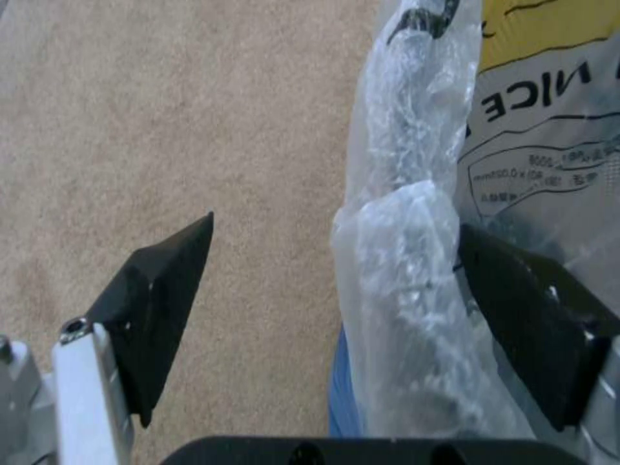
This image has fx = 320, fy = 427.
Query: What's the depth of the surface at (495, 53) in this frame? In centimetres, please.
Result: 17.6 centimetres
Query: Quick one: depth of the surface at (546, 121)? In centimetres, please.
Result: 19.5 centimetres
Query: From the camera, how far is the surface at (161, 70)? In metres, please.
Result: 0.439 metres
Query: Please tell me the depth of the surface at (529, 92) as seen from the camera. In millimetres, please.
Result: 186 millimetres
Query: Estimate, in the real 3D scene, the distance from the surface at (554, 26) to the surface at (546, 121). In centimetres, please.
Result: 5.1 centimetres
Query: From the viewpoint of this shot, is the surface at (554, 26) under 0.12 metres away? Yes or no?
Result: No
